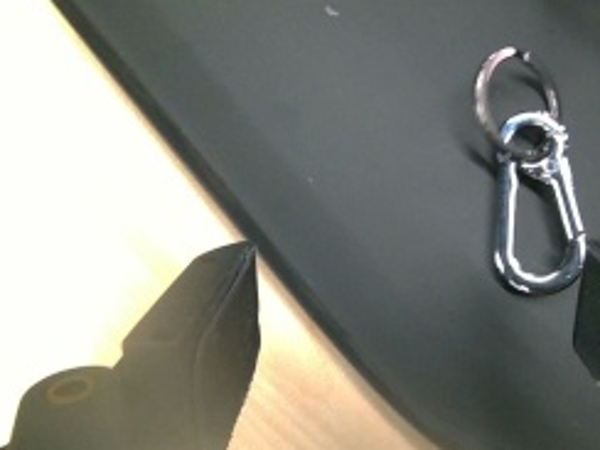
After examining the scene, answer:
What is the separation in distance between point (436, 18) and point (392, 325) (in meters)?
0.090

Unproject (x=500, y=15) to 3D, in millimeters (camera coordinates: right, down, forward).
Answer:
(59, -61, 152)

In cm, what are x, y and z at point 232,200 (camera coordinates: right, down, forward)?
(-1.8, -0.7, 15.6)

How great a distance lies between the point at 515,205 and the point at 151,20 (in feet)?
0.397

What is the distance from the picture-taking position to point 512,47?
0.491 feet

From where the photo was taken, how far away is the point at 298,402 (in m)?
0.143

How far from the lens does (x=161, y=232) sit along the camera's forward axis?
158 mm

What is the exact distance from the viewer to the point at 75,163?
167 mm

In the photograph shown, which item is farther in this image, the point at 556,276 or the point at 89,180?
the point at 89,180

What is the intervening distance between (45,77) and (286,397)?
4.75 inches

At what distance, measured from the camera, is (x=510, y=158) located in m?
0.141

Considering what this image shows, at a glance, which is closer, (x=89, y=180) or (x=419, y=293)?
(x=419, y=293)

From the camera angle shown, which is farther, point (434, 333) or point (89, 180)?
point (89, 180)

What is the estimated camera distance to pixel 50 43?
0.178 meters

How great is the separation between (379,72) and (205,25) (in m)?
0.055

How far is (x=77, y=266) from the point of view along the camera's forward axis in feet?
0.526

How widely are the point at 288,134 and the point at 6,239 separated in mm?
87

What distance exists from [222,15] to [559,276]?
12.3 centimetres

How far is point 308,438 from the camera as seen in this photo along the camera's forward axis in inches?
5.52

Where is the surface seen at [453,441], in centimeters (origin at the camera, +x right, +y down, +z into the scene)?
(4.0, 5.7, 13.4)

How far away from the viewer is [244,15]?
16.5 centimetres
